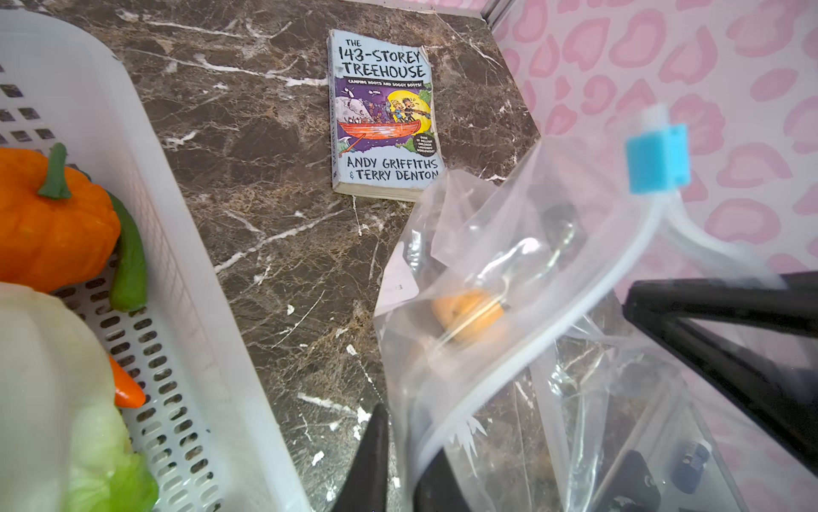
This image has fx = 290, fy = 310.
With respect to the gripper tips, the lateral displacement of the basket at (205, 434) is 140 millimeters left.
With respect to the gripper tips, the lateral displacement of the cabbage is 143 millimeters left.
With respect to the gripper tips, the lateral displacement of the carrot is 170 millimeters left.
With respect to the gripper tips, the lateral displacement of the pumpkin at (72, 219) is 184 millimeters left.
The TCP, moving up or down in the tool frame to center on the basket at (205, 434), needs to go 117 millimeters down.
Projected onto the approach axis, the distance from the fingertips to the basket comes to 74 millimeters.
